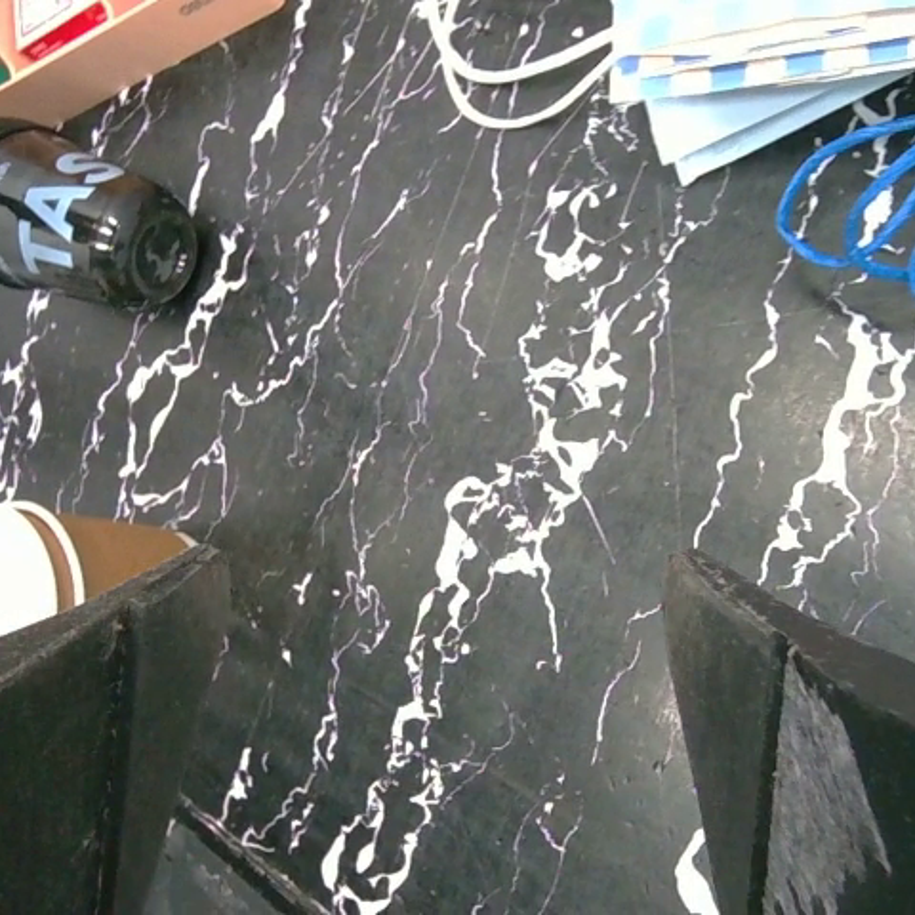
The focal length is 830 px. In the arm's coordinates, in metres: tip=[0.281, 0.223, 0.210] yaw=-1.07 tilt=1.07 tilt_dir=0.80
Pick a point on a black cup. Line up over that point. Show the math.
Black cup: pixel (50, 218)
Spot straight below the gripper: (688, 564)
Offset right in the image ≈ -0.280 m
Offset up in the image ≈ 0.166 m
Image right, in the arm's axes = (cos(yaw), sin(yaw)) = (cos(-1.07), sin(-1.07)) = (0.480, -0.877)
Image up, in the arm's axes = (-sin(yaw), cos(yaw)) = (0.877, 0.480)
Move = offset right * image right + offset up * image up = -0.280 * (0.480, -0.877) + 0.166 * (0.877, 0.480) = (0.011, 0.325) m
Target = tip + move = (0.281, 0.223) + (0.011, 0.325) = (0.292, 0.548) m
Length of the move = sqrt(0.011^2 + 0.325^2) = 0.325 m
Lined up already (within 0.02 m)? 0.325 >= 0.02, so no
